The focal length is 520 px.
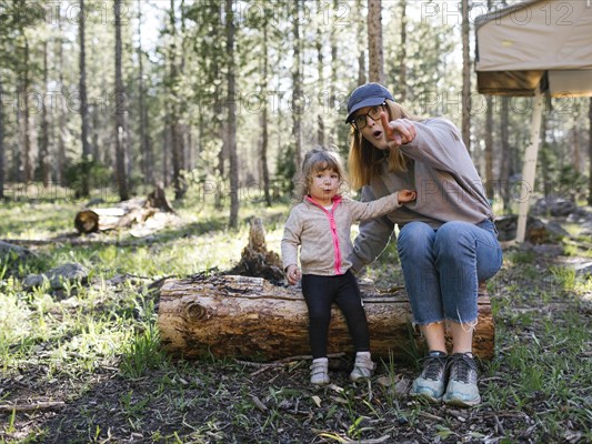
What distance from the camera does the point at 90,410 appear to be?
2660 millimetres

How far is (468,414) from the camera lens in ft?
8.27

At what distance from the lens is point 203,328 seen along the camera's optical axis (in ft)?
10.4

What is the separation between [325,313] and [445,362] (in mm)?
707

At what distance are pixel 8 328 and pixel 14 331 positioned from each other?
96 mm

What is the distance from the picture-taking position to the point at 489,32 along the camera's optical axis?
6.78 m

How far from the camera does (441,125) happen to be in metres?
3.02

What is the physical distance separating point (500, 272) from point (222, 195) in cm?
953

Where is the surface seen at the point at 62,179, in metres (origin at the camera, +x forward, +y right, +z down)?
(31.36, -13.79, -2.53)

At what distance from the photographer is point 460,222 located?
2.87m

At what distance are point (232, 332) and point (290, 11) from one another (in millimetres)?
13155

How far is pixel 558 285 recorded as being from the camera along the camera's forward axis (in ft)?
17.6

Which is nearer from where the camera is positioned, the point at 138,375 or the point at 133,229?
the point at 138,375

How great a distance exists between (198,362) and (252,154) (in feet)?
189

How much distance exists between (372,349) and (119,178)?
595 inches

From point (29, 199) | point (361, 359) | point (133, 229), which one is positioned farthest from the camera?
point (29, 199)

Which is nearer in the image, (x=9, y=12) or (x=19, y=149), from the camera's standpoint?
(x=9, y=12)

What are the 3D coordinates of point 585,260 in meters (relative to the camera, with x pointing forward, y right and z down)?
(6.68, 3.74, 0.49)

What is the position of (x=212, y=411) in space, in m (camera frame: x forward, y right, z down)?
(2.64, -0.42, 0.95)

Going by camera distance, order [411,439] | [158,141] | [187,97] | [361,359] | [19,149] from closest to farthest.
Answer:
1. [411,439]
2. [361,359]
3. [187,97]
4. [19,149]
5. [158,141]

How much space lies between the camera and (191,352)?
10.6 ft

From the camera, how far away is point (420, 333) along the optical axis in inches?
121

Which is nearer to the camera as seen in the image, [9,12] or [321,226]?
[321,226]
